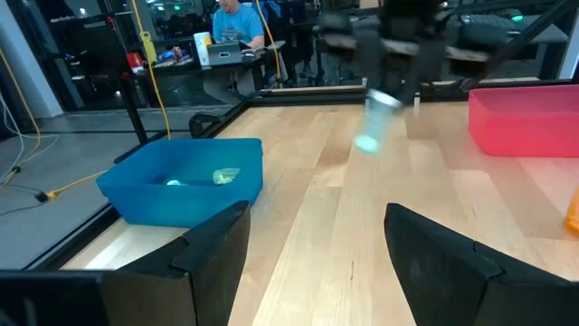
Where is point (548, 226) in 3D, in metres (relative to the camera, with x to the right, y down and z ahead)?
(0.264, 0.063, 0.298)

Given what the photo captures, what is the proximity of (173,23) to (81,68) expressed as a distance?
91.1 cm

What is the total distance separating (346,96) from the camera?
751 millimetres

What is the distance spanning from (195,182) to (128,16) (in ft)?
8.458

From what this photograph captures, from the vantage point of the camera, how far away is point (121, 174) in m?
0.386

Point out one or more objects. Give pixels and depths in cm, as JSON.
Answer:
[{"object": "blue bin", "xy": [204, 204], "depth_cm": 32.9}, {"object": "small pale greenish bottle", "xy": [374, 115], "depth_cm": 30.3}, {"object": "desk", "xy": [256, 62], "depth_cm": 224.6}]

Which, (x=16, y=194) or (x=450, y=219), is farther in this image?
(x=16, y=194)

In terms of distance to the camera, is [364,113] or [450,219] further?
[364,113]

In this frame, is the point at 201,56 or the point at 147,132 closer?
the point at 201,56

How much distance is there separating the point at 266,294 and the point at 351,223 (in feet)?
0.419

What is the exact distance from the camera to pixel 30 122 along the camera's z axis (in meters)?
3.495

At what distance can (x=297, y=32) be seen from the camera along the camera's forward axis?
2.587m

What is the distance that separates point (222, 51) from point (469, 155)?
6.898ft

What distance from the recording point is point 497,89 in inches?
19.57

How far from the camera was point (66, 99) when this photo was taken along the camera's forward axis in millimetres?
3767

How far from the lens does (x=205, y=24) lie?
2811 mm

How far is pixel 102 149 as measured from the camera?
3020 mm

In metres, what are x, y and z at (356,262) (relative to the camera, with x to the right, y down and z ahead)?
(0.063, 0.093, 0.283)
